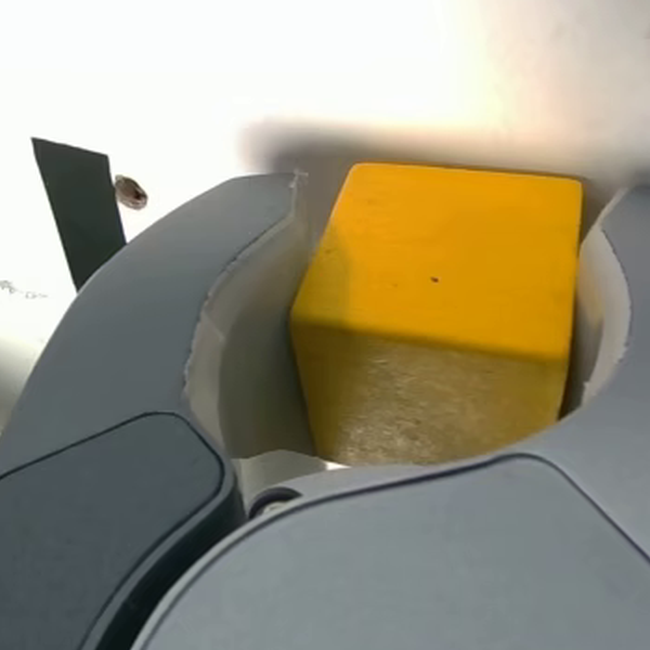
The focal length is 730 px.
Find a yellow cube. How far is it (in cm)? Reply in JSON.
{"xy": [433, 301], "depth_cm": 10.4}
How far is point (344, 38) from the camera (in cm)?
12.2
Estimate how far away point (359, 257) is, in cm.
11.2
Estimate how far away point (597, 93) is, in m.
0.11
